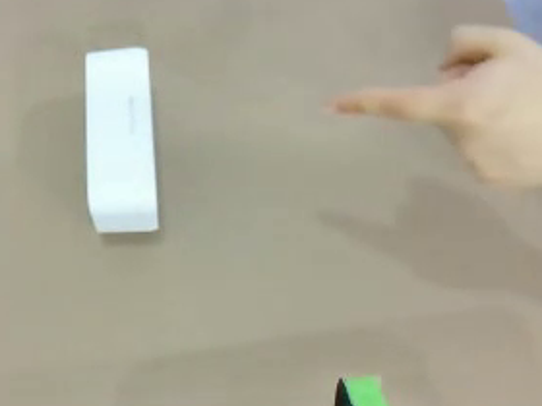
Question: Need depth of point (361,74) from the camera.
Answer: 618 millimetres

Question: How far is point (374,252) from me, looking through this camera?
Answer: 560 millimetres

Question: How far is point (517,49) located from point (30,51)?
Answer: 409 millimetres

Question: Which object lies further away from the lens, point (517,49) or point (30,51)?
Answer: Point (30,51)

